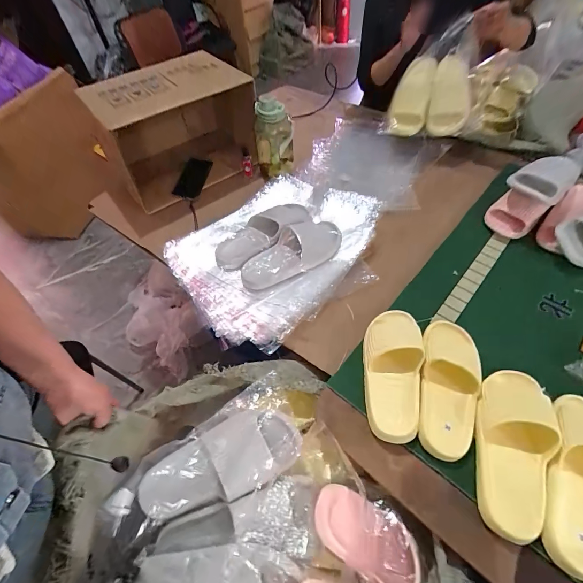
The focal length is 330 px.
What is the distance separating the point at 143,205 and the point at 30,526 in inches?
29.84

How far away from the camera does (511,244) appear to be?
0.747 meters

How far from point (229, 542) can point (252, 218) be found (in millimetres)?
631

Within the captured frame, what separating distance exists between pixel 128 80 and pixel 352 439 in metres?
1.043

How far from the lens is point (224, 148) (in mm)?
1079

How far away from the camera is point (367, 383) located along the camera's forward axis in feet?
1.890

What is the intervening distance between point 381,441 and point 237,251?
48.3 centimetres

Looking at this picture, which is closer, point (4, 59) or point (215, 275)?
point (215, 275)

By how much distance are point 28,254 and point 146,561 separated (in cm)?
192.7

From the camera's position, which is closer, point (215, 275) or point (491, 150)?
point (215, 275)

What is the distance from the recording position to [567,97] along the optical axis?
98.1cm

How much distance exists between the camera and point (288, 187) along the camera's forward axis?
2.919ft

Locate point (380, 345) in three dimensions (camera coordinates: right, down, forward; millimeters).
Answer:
(161, 98, 586)

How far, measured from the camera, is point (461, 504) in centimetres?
47.5

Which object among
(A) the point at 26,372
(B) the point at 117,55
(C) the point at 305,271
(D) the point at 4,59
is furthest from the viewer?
(B) the point at 117,55

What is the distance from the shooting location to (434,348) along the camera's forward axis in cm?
60.1

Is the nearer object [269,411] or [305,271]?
[269,411]

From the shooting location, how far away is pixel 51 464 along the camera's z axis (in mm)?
438

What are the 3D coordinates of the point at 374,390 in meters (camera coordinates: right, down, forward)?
(0.145, 0.172, 0.565)

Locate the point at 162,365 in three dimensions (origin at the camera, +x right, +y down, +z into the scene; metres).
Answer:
(-0.538, 0.308, 1.353)

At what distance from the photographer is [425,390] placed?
0.558 metres

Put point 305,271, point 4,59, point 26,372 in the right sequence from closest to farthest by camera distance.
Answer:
point 26,372, point 305,271, point 4,59

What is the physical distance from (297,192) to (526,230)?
55.7cm
